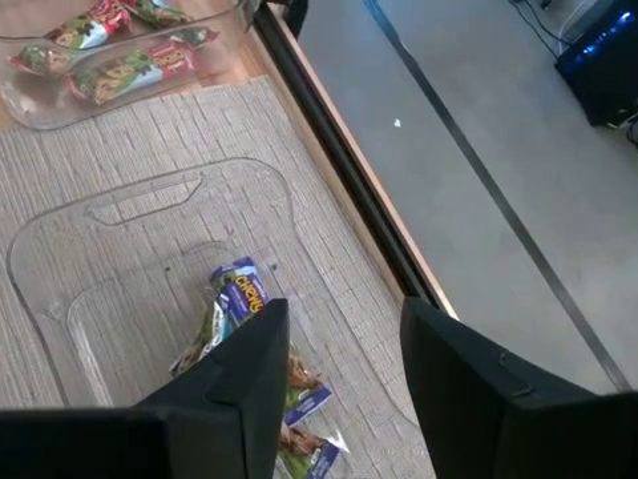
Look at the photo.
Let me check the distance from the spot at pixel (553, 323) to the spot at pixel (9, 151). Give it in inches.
69.8
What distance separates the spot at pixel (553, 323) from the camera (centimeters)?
164.7
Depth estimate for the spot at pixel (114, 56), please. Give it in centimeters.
39.9
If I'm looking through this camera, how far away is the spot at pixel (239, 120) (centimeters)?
44.0
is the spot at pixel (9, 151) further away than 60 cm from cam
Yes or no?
No
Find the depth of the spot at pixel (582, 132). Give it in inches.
90.0
